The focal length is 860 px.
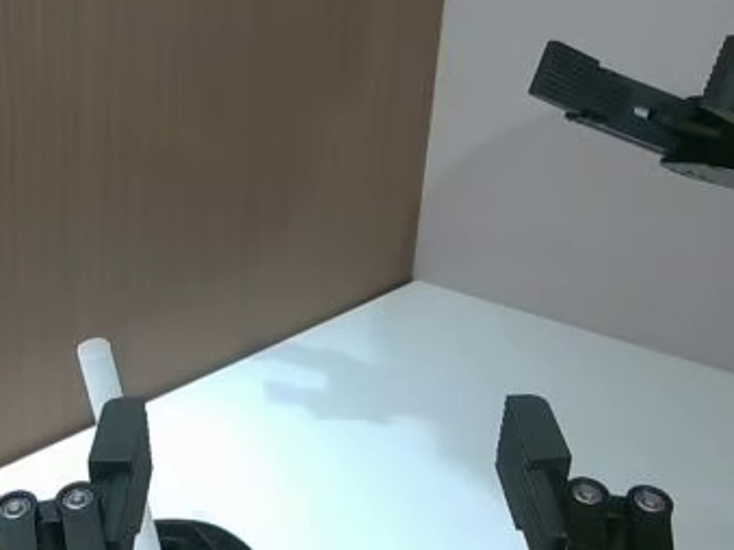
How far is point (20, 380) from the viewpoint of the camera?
20.16 inches

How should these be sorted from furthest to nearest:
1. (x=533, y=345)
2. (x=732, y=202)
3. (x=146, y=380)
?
(x=533, y=345), (x=732, y=202), (x=146, y=380)

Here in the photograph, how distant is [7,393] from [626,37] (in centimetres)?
58.4

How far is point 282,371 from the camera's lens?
0.696 metres

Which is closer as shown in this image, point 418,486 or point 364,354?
point 418,486

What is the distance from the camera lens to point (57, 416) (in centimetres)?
54.8

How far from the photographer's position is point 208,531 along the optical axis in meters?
0.313

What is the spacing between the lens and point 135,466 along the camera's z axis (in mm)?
165

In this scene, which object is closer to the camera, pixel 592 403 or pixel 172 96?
pixel 172 96

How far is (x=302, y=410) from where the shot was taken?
2.079 ft

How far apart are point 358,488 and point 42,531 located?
0.402 meters

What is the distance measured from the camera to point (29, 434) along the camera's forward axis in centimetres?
53.0

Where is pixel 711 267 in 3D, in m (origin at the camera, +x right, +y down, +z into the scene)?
(0.299, -0.007, 0.771)

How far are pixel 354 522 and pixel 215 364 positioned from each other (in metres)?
0.222

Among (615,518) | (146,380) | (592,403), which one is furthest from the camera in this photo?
(592,403)

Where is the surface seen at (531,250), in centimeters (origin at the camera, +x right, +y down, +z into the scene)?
(16.2, -2.5, 86.5)

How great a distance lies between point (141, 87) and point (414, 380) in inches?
12.71

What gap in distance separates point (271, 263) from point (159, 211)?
15.0 cm

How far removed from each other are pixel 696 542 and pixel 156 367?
376 millimetres

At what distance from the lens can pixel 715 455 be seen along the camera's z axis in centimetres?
64.4

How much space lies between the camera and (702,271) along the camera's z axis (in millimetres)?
777

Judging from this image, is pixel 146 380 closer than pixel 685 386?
Yes

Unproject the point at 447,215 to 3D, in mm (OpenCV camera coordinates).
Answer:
(83, -63, 910)
